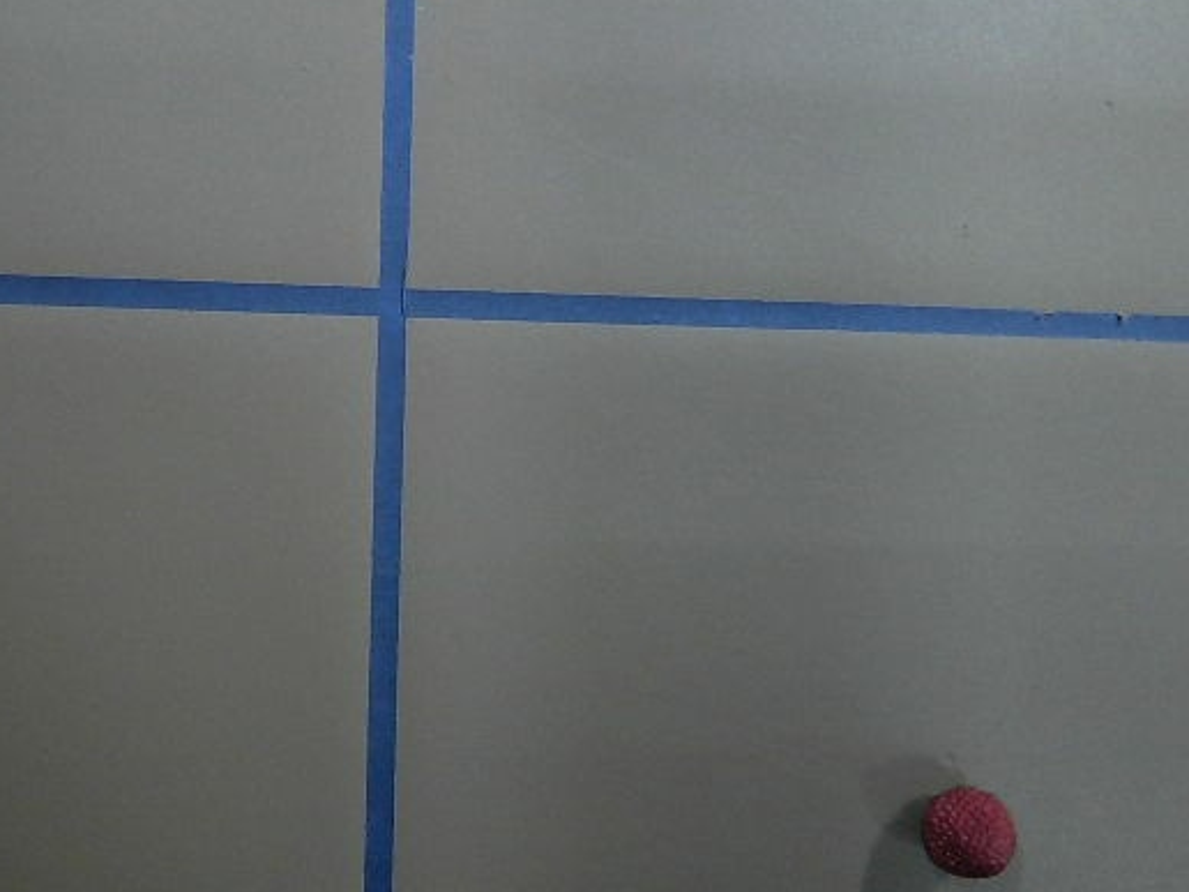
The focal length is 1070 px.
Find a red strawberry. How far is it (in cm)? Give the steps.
Pixel: (968, 828)
Edge pixels: (968, 787), (968, 877)
Apparent size = 877 - 787 = 90 px
Physical size ≈ 2.9 cm
Depth = focal length × physical size / apparent size = 1070 × 2.9 / 90 = 34.5 cm
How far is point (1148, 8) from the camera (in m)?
0.389
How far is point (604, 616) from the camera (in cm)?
37.5
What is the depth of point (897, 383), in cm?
38.3
